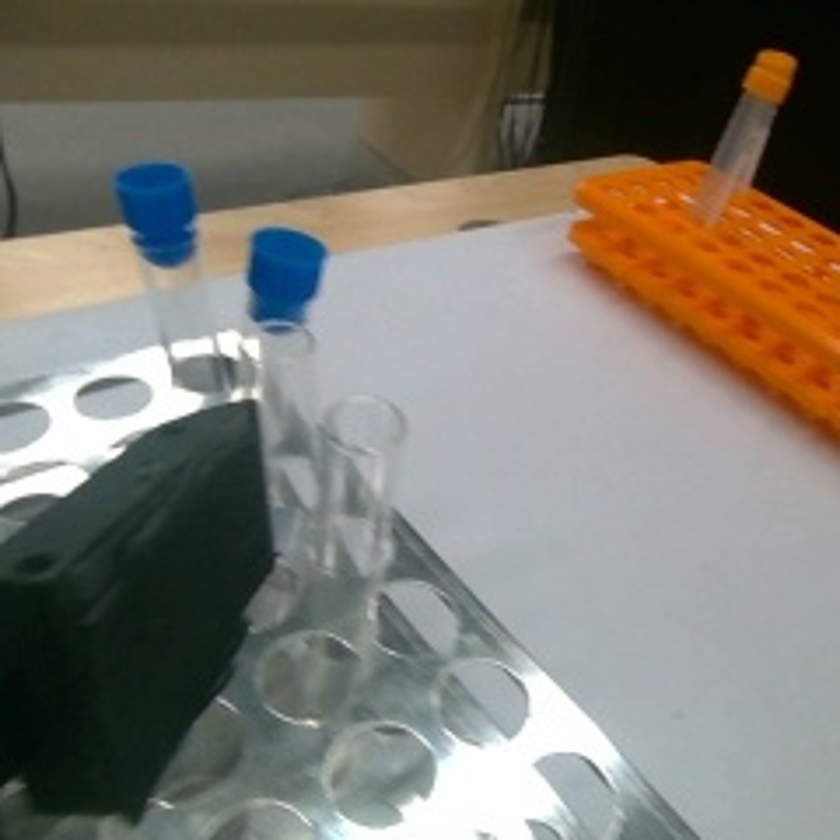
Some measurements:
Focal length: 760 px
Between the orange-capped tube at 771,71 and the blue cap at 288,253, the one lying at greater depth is the orange-capped tube.
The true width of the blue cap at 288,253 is 14 millimetres.
